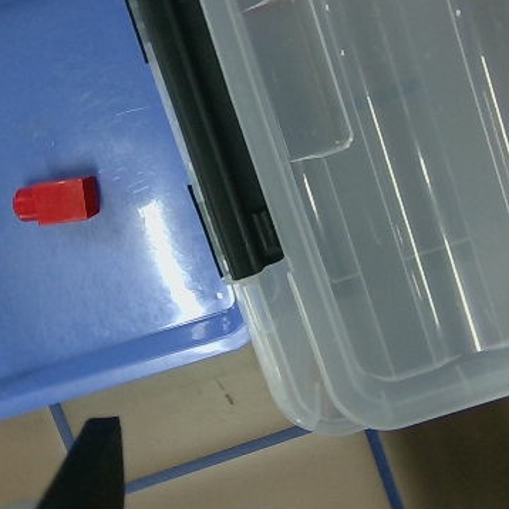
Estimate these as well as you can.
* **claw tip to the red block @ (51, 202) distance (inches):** 14.9
